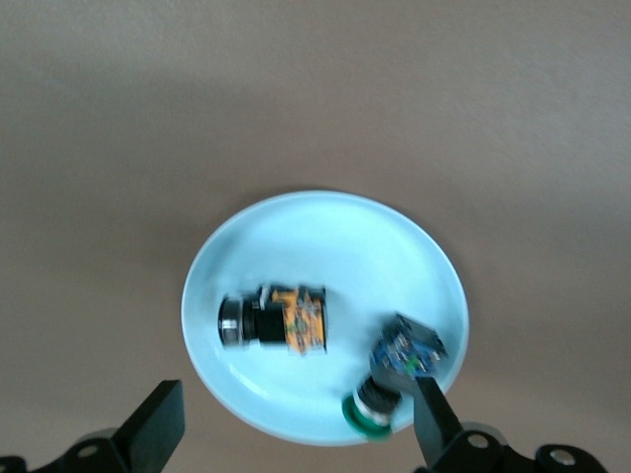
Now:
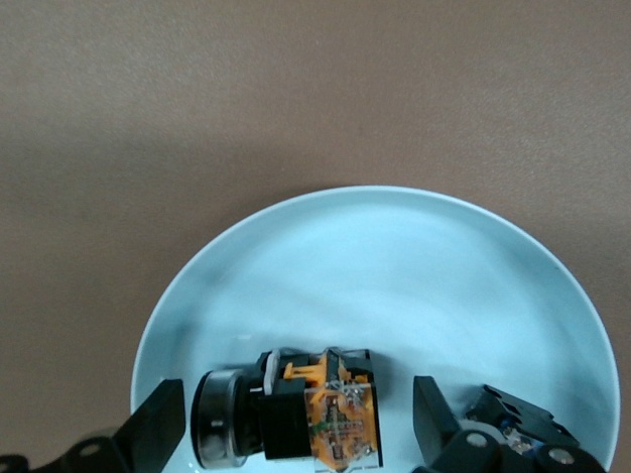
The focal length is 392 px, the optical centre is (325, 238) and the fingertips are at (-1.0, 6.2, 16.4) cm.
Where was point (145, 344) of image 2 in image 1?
[191, 275]
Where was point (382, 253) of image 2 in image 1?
[335, 230]
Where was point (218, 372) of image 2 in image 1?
[232, 295]
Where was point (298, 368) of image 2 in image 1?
[281, 294]
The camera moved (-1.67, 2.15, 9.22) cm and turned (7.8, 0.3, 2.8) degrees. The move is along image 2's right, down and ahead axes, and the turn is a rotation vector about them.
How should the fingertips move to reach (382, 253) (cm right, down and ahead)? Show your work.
In image 1: (335, 230)
Lens distortion: small
Corrected for the turn = (335, 230) rotated by (-7.8, -0.3, -2.8) degrees = (334, 283)
Disparity in x = 334 - 382 = -48 px
Pixels from centre = 334 - 325 = 9 px
Depth = (focal length * move right - pixels from centre * move ahead) / disparity = (392 * (-1.67) - 9 * 9.22) / (-48) = (-654.64 - 82.98) / (-48) = -737.62 / (-48) = 15.4 cm
Right of the camera = (x - centre x) * depth / focal length = (382 - 325) * 15.4 / 392 = 2.2 cm
Down from the camera = (y - centre y) * depth / focal length = (253 - 238) * 15.4 / 392 = 0.6 cm
From the fingertips = (right, down, depth) - fingertips = (2.2, 0.6, 15.4) - (-1.0, 6.2, 16.4) = (3.2, -5.6, -1.0) cm
Would closing now pinch that exact spot? no
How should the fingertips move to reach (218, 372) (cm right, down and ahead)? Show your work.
In image 1: (232, 295)
Lens distortion: small
Corrected for the turn = (232, 295) rotated by (-7.8, -0.3, -2.8) degrees = (231, 356)
Disparity in y = 356 - 372 = -16 px
Pixels from centre = 356 - 238 = 118 px
Depth = (focal length * move down - pixels from centre * move ahead) / disparity = (392 * 2.15 - 118 * 9.22) / (-16) = (842.8 - 1087.96) / (-16) = -245.16 / (-16) = 15.3 cm
Right of the camera = (x - centre x) * depth / focal length = (218 - 325) * 15.3 / 392 = -4.2 cm
Down from the camera = (y - centre y) * depth / focal length = (372 - 238) * 15.3 / 392 = 5.2 cm
From the fingertips = (right, down, depth) - fingertips = (-4.2, 5.2, 15.3) - (-1.0, 6.2, 16.4) = (-3.2, -1.0, -1.1) cm
Would closing now pinch that exact spot? maybe
